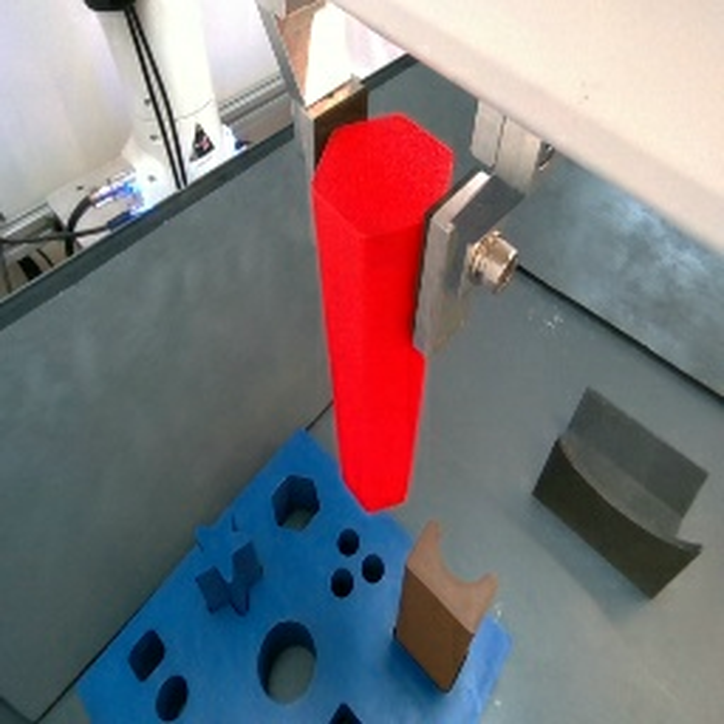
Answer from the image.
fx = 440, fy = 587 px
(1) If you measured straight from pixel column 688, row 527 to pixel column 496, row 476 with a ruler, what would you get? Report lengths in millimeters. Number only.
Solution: 184
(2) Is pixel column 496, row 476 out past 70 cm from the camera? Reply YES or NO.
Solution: NO
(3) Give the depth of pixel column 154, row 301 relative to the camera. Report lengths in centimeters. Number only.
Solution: 40.1
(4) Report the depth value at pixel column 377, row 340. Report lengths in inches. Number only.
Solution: 5.9
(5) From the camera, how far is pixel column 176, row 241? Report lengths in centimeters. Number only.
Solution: 41.3
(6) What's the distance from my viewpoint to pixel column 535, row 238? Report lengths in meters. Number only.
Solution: 0.604
